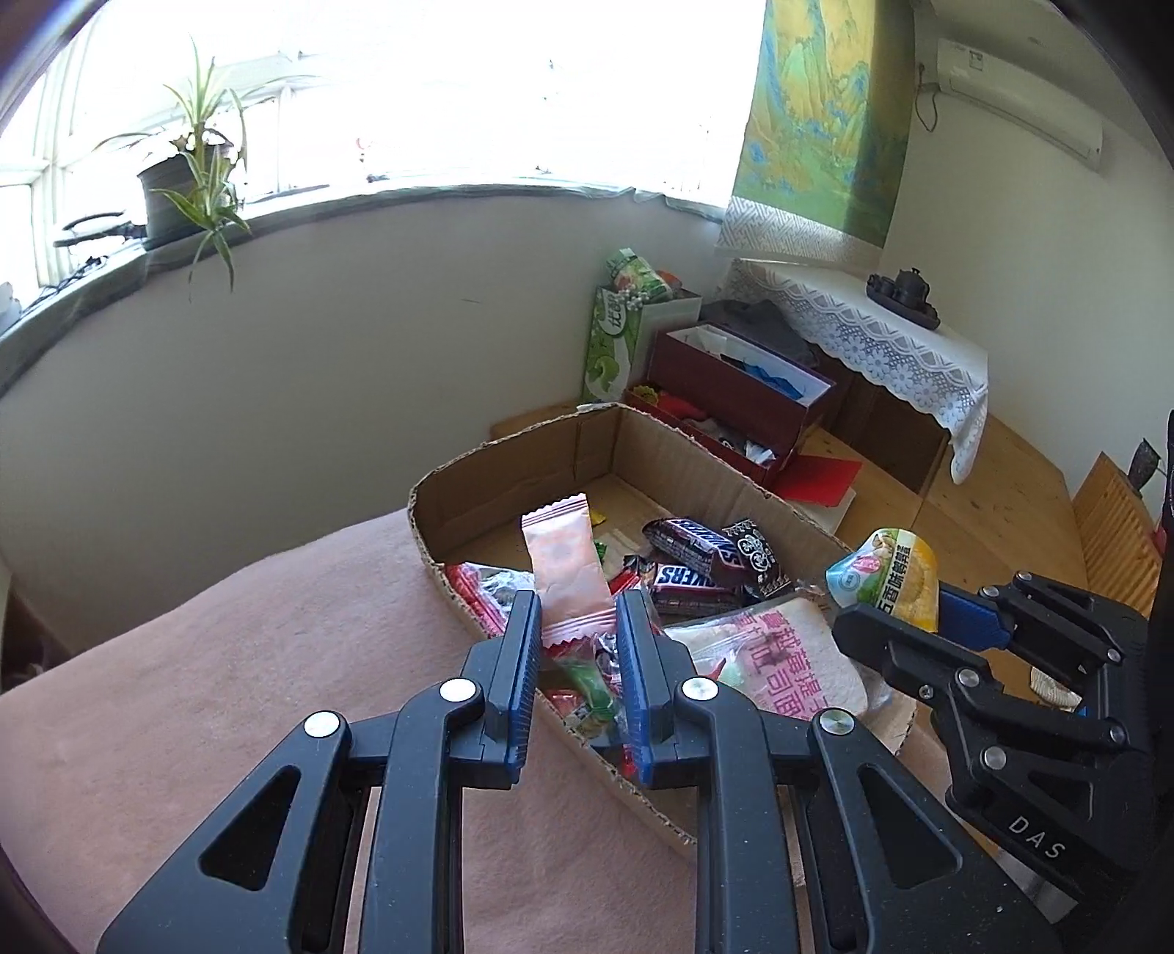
the move from the pink sachet seen at (x=572, y=591) to the cardboard box seen at (x=637, y=468) in camera left/right, up/down, forward/back? (Unit: inches)
Answer: Right by 1.7 in, then up by 1.7 in, then forward by 7.9 in.
Robot gripper fingers open to 1.2 in: is the pink sachet narrow enough to fit between them? Answer yes or no.
Answer: Yes.
